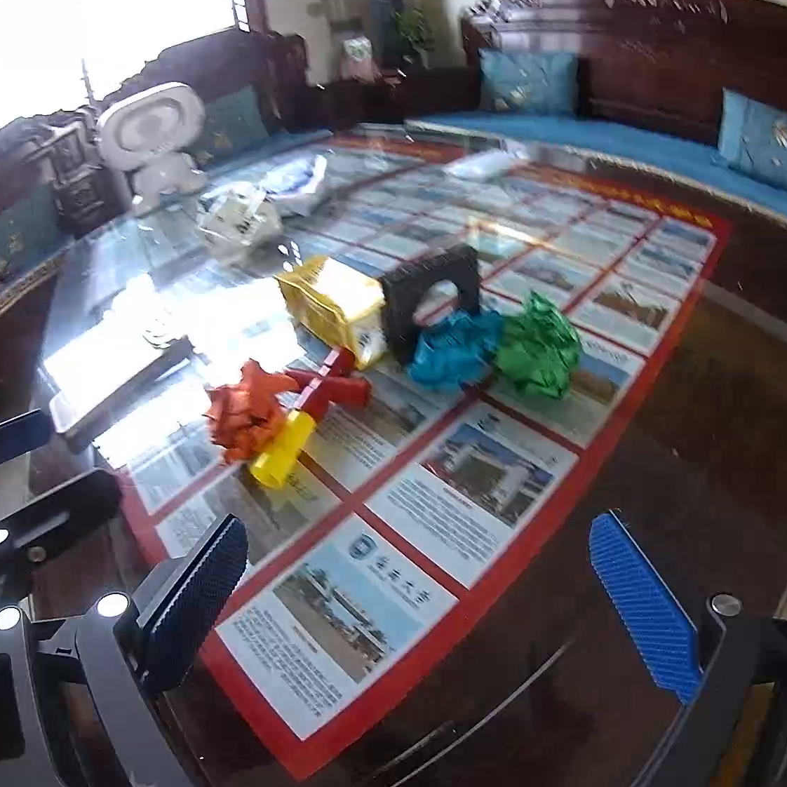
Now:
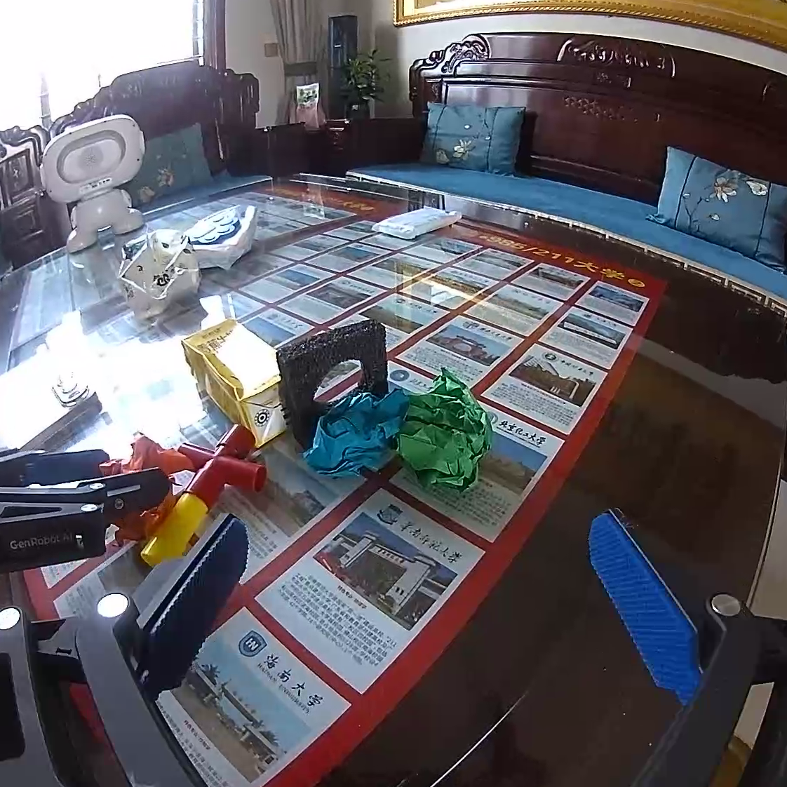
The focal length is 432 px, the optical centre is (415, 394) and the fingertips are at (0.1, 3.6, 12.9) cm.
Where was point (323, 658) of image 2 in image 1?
[431, 556]
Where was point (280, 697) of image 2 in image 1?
[390, 595]
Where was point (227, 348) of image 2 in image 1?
[322, 281]
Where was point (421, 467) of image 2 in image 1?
[518, 377]
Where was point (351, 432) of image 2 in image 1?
[453, 346]
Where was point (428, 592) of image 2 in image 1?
[528, 492]
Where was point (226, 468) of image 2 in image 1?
[332, 386]
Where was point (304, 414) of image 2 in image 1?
[406, 333]
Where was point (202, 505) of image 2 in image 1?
[311, 420]
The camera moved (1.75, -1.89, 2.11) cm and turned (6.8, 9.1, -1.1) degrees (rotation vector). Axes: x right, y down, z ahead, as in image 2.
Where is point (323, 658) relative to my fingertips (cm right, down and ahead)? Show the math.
In image 1: (431, 556)
Lens distortion: too large to triangulate
Depth ≈ 16.7 cm
Right of the camera ≈ -4.2 cm
Down from the camera ≈ 12.0 cm
From the fingertips = (right, down, depth) - fingertips = (-4.2, 12.0, 16.7) - (0.1, 3.6, 12.9) = (-4.3, 8.4, 3.8) cm
Between the fingers? no
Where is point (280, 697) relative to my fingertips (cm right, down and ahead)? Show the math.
In image 1: (390, 595)
Lens distortion: too large to triangulate
Depth ≈ 15.0 cm
Right of the camera ≈ -6.0 cm
Down from the camera ≈ 13.4 cm
From the fingertips = (right, down, depth) - fingertips = (-6.0, 13.4, 15.0) - (0.1, 3.6, 12.9) = (-6.1, 9.8, 2.1) cm
Between the fingers? no
